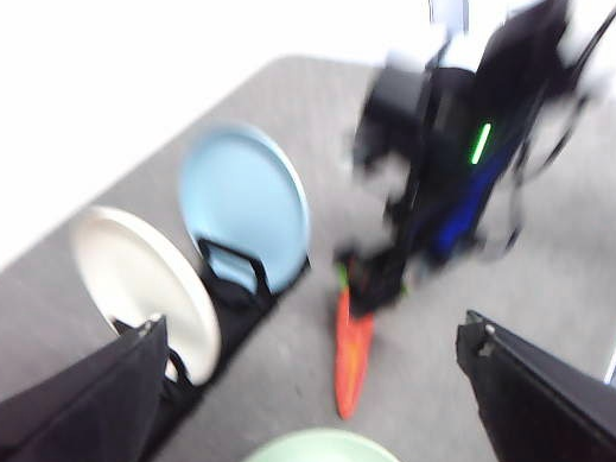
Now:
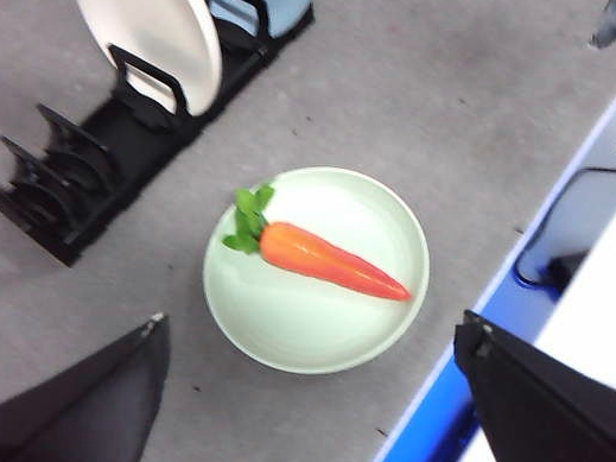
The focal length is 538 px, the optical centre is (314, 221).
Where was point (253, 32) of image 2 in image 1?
[252, 287]
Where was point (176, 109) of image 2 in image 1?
[176, 376]
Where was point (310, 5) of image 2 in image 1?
[306, 255]
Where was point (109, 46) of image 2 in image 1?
[112, 319]
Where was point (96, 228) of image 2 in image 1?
out of view
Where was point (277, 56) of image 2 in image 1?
[277, 306]
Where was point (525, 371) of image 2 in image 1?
on the gripper
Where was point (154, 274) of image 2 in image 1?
out of view
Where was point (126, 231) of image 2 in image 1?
out of view
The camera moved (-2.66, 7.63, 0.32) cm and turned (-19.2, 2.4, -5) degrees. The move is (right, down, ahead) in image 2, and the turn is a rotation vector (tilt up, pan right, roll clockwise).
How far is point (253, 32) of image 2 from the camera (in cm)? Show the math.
Same point in image 1: (252, 287)
Lens distortion: small
Corrected for the turn = (252, 287) rotated by (19.2, -2.4, 5) degrees = (230, 98)
Parallax in y = 98 − 32 = 66 px
Pixels from centre = 98 − 221 = -123 px
Depth = (focal length × move down − pixels from centre × move ahead) / parallax = (538 × 7.63 − (-123) × 0.32) / 66 = (4104.94 − (-39.36)) / 66 = 4144.3 / 66 = 62.8 cm
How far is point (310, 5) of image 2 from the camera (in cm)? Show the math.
Same point in image 1: (306, 255)
Lens distortion: small
Corrected for the turn = (306, 255) rotated by (19.2, -2.4, 5) degrees = (288, 69)
Parallax in y = 69 − 5 = 64 px
Pixels from centre = 69 − 221 = -152 px
Depth = (focal length × move down − pixels from centre × move ahead) / parallax = (538 × 7.63 − (-152) × 0.32) / 64 = (4104.94 − (-48.64)) / 64 = 4153.58 / 64 = 64.9 cm
